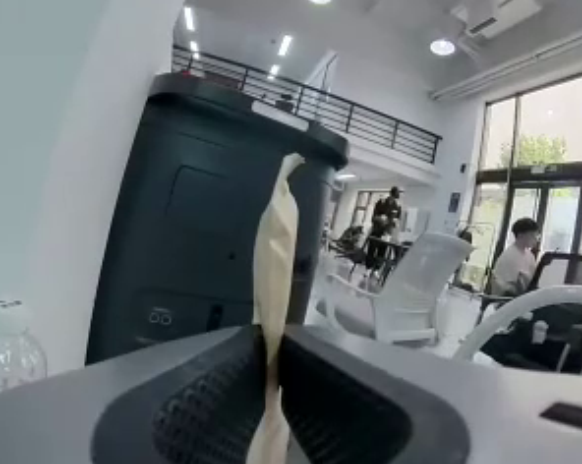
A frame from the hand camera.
Q: If I'm looking through this camera, how far away is the toothbrush located at (278, 268), in m?
A: about 0.11 meters
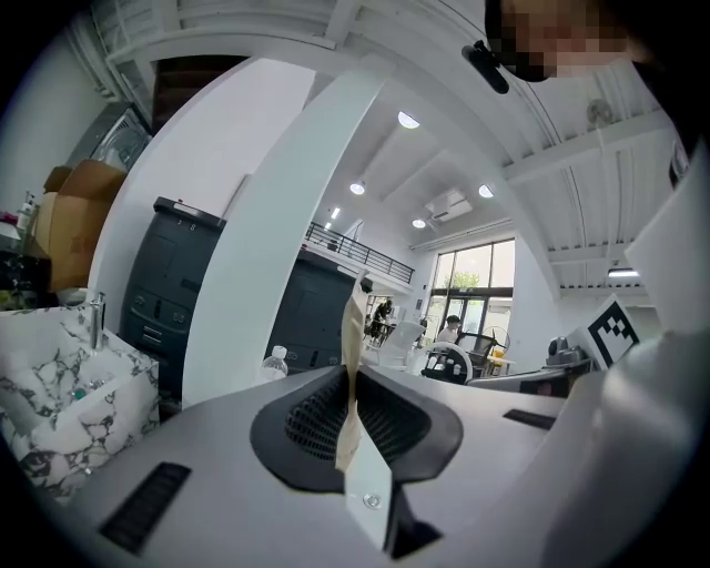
Q: If I'm looking through this camera, how far away is the surface at (378, 171), in m?
A: about 5.11 meters
